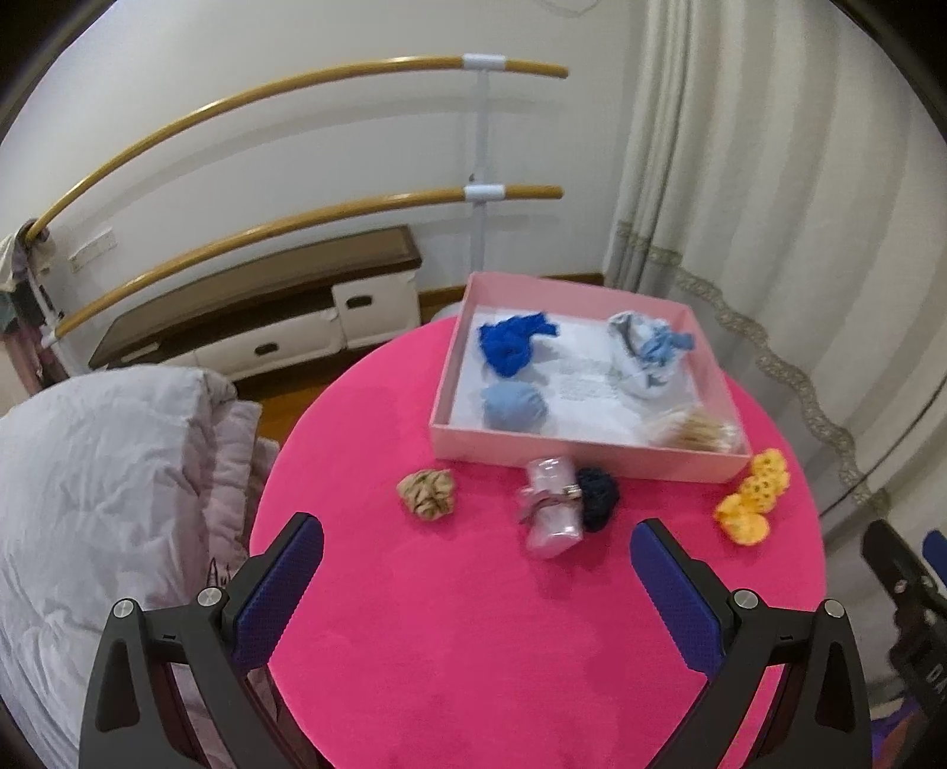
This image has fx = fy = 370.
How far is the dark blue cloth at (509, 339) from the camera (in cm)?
41.1
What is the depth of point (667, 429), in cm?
31.1
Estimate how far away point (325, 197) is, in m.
1.098
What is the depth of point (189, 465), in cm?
47.4
